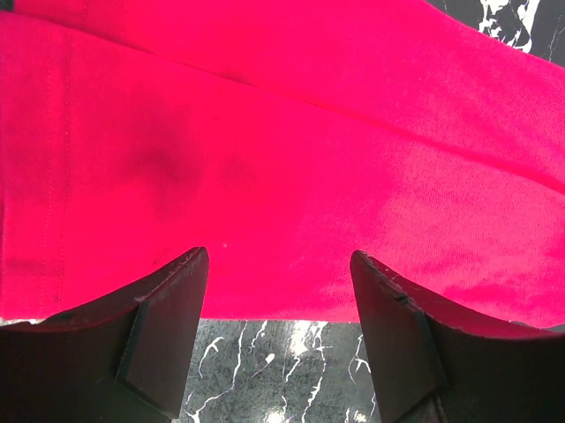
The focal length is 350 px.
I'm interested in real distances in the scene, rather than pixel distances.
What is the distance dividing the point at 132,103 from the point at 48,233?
6.7 centimetres

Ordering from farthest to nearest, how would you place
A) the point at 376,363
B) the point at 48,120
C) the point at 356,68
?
1. the point at 356,68
2. the point at 48,120
3. the point at 376,363

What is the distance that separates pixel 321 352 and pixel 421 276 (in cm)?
8.7

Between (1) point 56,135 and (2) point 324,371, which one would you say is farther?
(2) point 324,371

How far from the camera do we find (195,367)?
0.653 feet

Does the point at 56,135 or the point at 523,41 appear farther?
the point at 523,41

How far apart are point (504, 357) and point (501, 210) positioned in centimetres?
24.3

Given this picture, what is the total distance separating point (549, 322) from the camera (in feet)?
0.980

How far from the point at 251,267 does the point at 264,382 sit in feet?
0.270

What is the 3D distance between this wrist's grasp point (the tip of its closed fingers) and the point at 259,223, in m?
0.042

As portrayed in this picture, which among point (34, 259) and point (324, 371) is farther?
point (324, 371)

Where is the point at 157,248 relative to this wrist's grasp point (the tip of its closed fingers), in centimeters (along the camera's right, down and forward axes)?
(-6.0, -0.3, 2.0)

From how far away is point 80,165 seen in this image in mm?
147

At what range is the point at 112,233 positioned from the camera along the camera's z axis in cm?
15.9

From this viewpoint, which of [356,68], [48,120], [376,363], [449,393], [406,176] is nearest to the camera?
[449,393]

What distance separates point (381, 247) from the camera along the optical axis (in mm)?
223

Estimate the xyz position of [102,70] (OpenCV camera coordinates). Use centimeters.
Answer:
(-7.5, -6.0, 14.2)

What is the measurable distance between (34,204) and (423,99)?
212 millimetres

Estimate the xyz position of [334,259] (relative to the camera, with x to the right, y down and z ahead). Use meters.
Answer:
(0.031, 0.027, 0.212)

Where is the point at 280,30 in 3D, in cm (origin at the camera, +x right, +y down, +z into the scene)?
(-0.2, -9.1, 16.8)

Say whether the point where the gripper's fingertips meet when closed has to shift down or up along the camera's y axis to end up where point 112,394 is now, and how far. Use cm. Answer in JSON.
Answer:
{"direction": "down", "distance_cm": 1.7}

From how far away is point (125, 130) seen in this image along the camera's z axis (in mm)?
151

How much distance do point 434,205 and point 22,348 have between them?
230mm

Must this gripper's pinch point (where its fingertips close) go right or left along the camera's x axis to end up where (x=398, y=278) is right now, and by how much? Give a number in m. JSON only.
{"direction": "right", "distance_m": 0.038}

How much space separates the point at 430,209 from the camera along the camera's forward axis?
229 mm

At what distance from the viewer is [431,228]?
9.19 inches

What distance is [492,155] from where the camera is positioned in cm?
23.8
